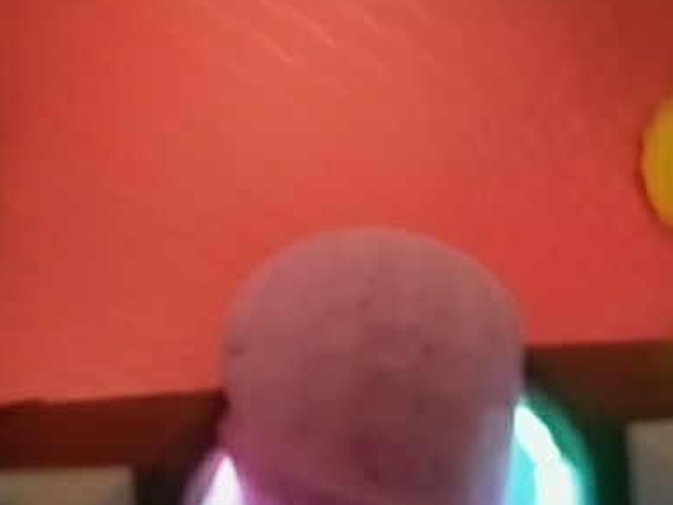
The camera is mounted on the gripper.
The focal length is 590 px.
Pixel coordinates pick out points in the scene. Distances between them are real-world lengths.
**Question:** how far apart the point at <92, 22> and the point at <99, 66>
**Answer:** 1.0 centimetres

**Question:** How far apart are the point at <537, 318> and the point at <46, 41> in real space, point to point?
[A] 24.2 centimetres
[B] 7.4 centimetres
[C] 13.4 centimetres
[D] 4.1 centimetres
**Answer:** C

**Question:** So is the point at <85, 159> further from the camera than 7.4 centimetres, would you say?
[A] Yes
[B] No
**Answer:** A

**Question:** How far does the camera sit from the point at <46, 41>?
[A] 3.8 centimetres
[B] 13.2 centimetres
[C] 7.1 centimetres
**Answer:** B

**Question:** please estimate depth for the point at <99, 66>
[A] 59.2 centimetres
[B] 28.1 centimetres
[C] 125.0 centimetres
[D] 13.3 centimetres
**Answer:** D

